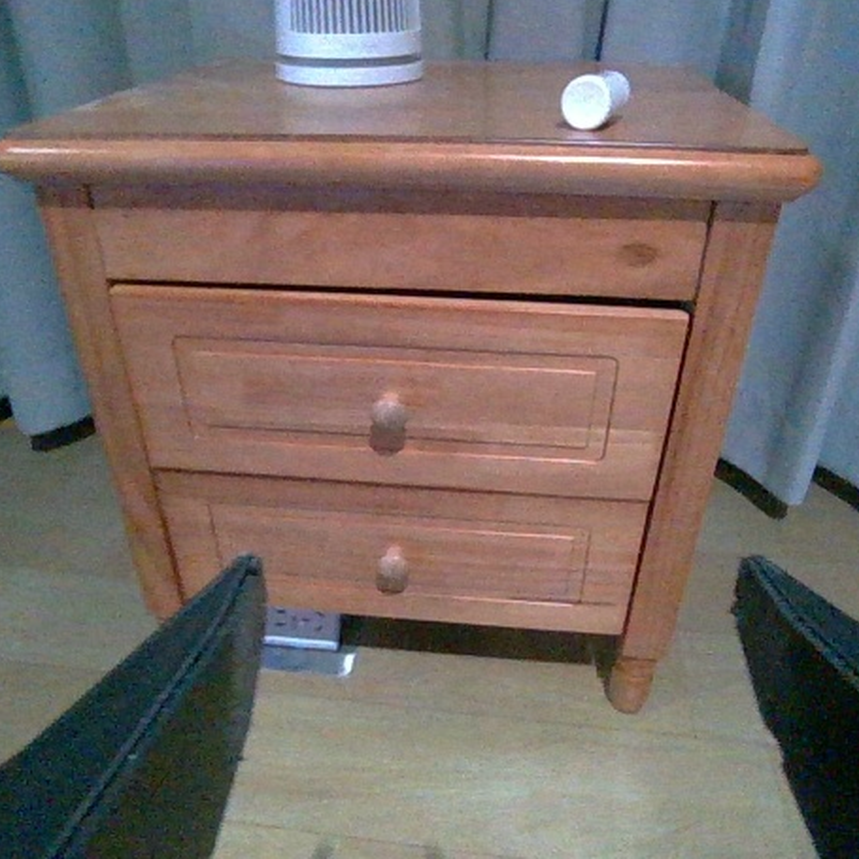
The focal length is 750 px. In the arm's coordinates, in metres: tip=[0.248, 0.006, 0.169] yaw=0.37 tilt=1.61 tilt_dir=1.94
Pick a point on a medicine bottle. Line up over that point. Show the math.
Medicine bottle: at (595, 101)
Spot straight below the gripper: below the image
Gap right in the image ≈ 0.085 m
Gap up in the image ≈ 0.396 m
Image right, in the arm's axes = (cos(yaw), sin(yaw)) = (cos(0.37), sin(0.37)) = (0.932, 0.362)
Image up, in the arm's axes = (-sin(yaw), cos(yaw)) = (-0.362, 0.932)
Move = gap right * image right + gap up * image up = 0.085 * (0.932, 0.362) + 0.396 * (-0.362, 0.932) = (-0.064, 0.400) m
Goal = tip + move = (0.248, 0.006) + (-0.064, 0.400) = (0.184, 0.406) m
Distance to move = sqrt((-0.064)^2 + 0.400^2) = 0.405 m
Lined up before moving (within 0.02 m)? 0.405 >= 0.02, so no
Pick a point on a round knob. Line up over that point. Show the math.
Round knob: at (386, 420)
Spot straight below the gripper: below the image
Gap right in the image ≈ -0.048 m
Gap up in the image ≈ 0.381 m
Image right, in the arm's axes = (cos(yaw), sin(yaw)) = (cos(0.37), sin(0.37)) = (0.932, 0.362)
Image up, in the arm's axes = (-sin(yaw), cos(yaw)) = (-0.362, 0.932)
Move = gap right * image right + gap up * image up = -0.048 * (0.932, 0.362) + 0.381 * (-0.362, 0.932) = (-0.183, 0.338) m
Goal = tip + move = (0.248, 0.006) + (-0.183, 0.338) = (0.065, 0.344) m
Distance to move = sqrt((-0.183)^2 + 0.338^2) = 0.384 m
Lined up before moving (within 0.02 m)? 0.384 >= 0.02, so no
